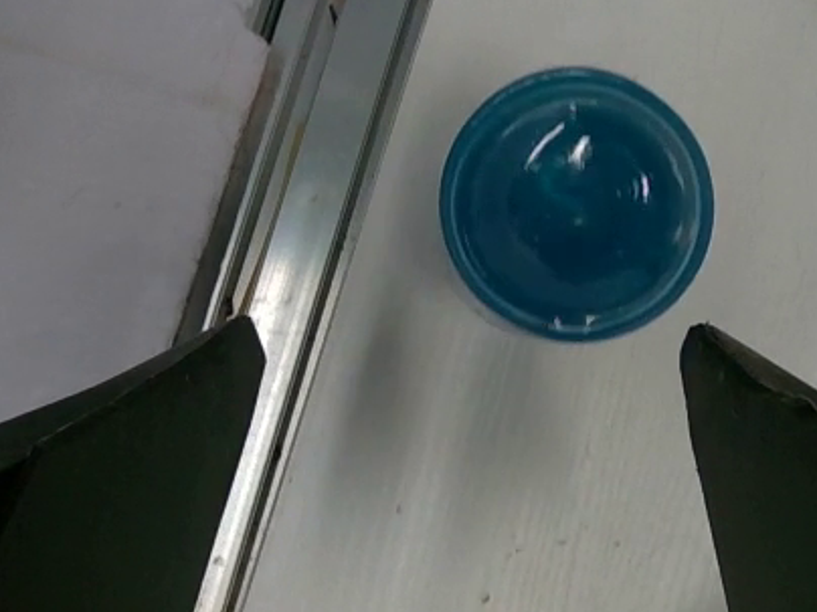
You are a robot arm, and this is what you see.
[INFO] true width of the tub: 0.064m
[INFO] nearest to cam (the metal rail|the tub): the tub
